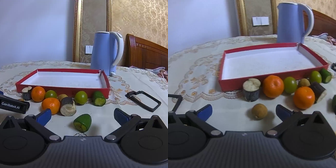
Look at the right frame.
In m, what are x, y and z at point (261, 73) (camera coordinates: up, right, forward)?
(0.027, 0.026, 0.258)

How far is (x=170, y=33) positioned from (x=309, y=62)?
1.183 meters

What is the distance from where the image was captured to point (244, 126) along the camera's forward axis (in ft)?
0.487

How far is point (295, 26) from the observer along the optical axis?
1.176 ft

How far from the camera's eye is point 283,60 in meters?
0.309

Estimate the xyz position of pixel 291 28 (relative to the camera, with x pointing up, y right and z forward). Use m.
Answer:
(0.255, 0.191, 0.368)

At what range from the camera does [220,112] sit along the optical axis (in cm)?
17.1

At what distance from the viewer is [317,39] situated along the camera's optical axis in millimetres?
602

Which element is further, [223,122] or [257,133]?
[223,122]

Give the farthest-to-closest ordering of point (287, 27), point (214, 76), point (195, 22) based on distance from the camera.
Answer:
point (195, 22) > point (287, 27) > point (214, 76)

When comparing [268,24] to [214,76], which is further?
[268,24]

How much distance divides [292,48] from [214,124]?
391 millimetres

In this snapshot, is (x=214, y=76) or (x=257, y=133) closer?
(x=257, y=133)

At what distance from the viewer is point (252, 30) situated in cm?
84.5

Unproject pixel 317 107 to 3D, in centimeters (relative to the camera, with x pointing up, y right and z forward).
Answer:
(-4.9, 13.6, 15.9)

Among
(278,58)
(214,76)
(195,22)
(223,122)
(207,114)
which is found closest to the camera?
(207,114)

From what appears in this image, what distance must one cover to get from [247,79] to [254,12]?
0.862 m

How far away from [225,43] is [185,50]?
356 millimetres

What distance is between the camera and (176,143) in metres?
0.037

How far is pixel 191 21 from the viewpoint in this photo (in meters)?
0.660

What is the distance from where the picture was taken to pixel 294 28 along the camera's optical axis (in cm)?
36.4

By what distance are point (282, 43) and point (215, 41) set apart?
0.493m

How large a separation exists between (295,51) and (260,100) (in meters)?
0.294
